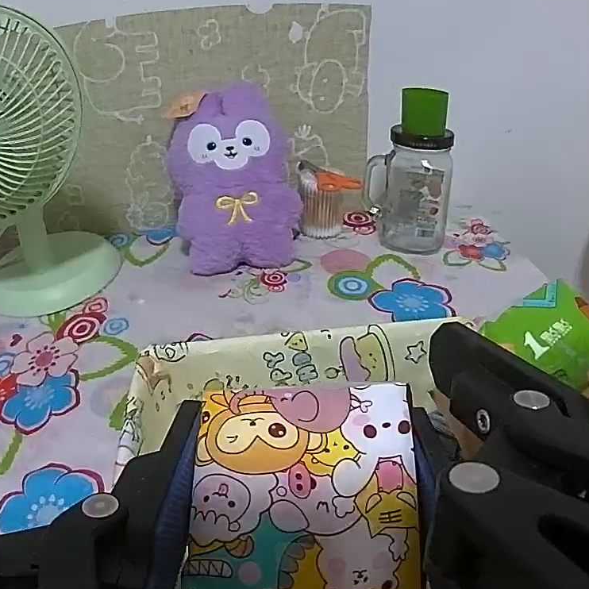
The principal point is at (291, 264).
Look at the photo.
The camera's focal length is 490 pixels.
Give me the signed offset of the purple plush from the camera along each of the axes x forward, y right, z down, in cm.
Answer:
(50.6, -7.9, -14.3)
